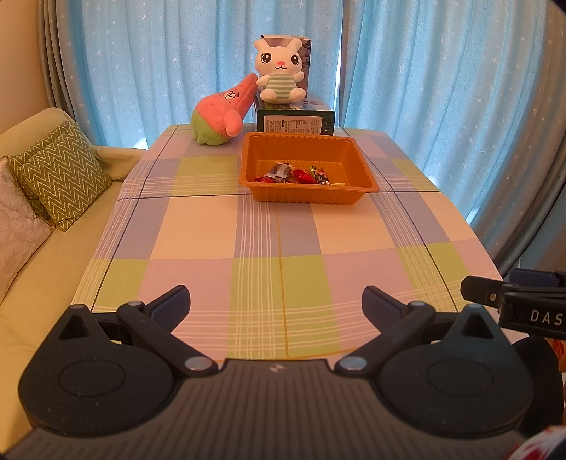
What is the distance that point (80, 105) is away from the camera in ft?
3.361

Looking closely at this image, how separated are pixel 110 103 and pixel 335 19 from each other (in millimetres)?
1098

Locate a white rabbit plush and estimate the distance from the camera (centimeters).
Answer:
[279, 71], 58.0 centimeters

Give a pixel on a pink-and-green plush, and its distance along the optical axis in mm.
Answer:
[219, 117], 658 mm

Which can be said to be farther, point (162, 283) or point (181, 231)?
point (181, 231)

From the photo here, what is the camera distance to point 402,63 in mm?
731

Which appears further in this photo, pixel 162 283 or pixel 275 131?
pixel 275 131

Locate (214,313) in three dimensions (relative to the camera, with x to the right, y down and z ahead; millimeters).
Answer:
(-88, 125, 348)

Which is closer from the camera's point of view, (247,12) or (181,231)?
(181,231)

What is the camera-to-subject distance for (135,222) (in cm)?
47.1

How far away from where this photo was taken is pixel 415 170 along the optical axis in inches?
26.83

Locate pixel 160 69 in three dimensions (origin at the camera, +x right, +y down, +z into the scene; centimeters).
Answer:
(-48.8, -64.6, 89.2)

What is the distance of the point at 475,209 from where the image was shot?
3.389ft

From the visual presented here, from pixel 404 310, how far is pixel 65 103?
168.2 centimetres

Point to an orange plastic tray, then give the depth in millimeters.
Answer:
[357, 156], 576 millimeters

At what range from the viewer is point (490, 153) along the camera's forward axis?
2.641ft

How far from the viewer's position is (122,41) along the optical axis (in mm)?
823

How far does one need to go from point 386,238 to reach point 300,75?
1.489 ft

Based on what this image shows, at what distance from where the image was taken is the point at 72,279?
0.703 metres

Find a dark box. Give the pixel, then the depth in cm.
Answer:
[295,122], 63.8 cm

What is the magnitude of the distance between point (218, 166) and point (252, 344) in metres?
0.448
